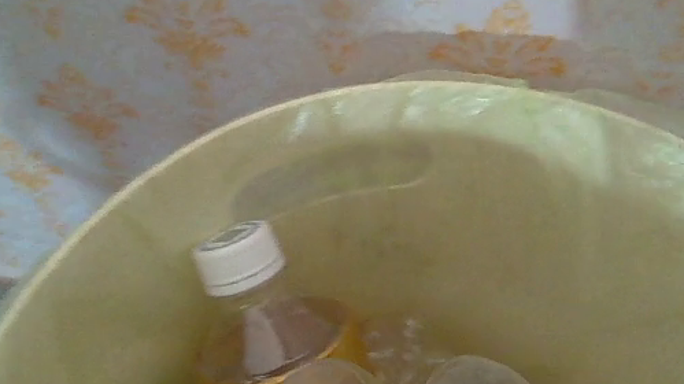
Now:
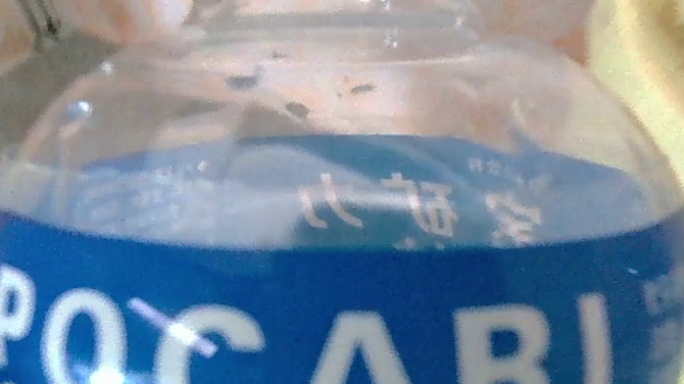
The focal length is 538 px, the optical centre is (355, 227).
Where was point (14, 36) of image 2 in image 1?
out of view
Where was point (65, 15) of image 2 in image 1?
out of view
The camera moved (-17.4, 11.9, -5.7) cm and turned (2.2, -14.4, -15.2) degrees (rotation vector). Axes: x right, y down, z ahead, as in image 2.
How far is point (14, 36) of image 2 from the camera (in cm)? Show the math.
In image 1: out of view, so can't triangulate
Estimated depth ≈ 74.3 cm
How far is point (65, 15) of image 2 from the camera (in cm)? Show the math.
In image 1: out of view, so can't triangulate
Estimated depth ≈ 74.4 cm
